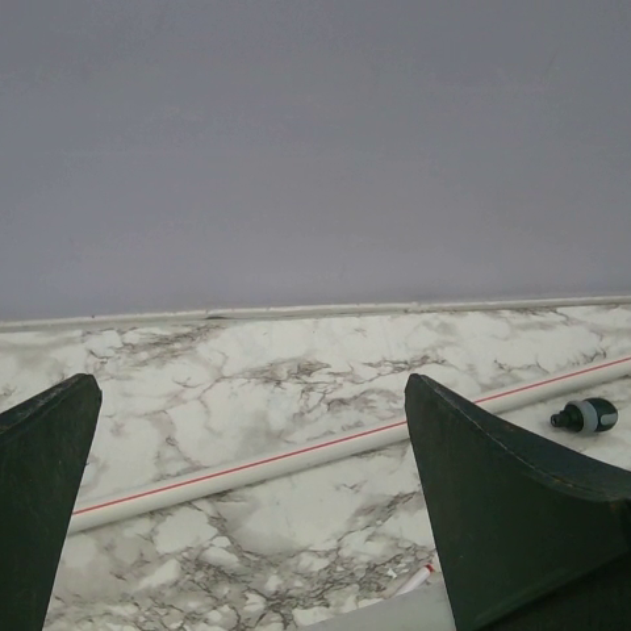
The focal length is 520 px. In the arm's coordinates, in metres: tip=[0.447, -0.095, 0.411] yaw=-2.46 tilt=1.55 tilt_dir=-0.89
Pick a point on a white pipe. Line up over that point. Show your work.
White pipe: pixel (213, 480)
Where the gripper would land: (240, 619)
Gap right in the picture ≈ -0.033 m
Gap up in the picture ≈ 0.122 m
Picture right, in the arm's axes = (cos(yaw), sin(yaw)) = (cos(-2.46), sin(-2.46)) = (-0.777, -0.630)
Picture up, in the arm's axes = (-sin(yaw), cos(yaw)) = (0.630, -0.777)
Move = gap right × picture right + gap up × picture up = -0.033 × (-0.777, -0.630) + 0.122 × (0.630, -0.777) = (0.103, -0.074) m
New position = tip + move = (0.447, -0.095) + (0.103, -0.074) = (0.550, -0.169) m
Distance to move = √(0.103² + (-0.074)²) = 0.127 m
Lined up before moving (within 0.02 m)? 0.127 ≥ 0.02, so no
